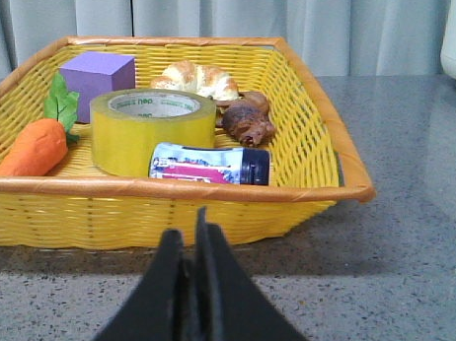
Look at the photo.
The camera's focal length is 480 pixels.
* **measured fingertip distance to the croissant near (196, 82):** 40.7 cm.
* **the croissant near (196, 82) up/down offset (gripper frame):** Down by 6.0 cm.
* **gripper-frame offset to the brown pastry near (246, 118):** Right by 5.3 cm, down by 7.7 cm, forward by 33.3 cm.
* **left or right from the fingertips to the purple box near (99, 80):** Left.
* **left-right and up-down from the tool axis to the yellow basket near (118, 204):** Left by 3.9 cm, down by 5.9 cm.
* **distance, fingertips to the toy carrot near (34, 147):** 29.7 cm.
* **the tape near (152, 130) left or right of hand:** Left.
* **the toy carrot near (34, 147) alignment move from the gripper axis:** Left by 12.4 cm, down by 7.6 cm.
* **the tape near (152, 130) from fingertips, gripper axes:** Left by 2.9 cm, down by 6.0 cm, forward by 25.7 cm.
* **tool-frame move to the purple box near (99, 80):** Left by 9.1 cm, down by 5.1 cm, forward by 37.7 cm.
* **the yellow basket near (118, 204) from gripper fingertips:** 15.3 cm.
